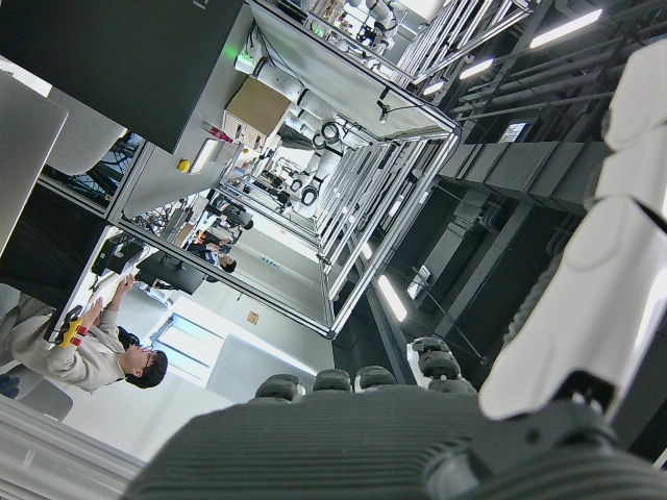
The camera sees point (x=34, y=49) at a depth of 0.728 m.
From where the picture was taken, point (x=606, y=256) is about 0.102 m away.
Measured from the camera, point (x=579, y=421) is 0.087 m away.
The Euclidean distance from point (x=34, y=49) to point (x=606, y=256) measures 0.867 m.
